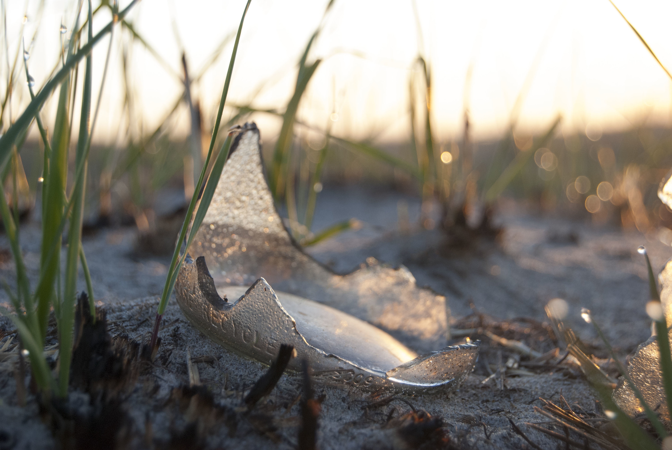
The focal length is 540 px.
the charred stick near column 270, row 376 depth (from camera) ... 9.6 cm
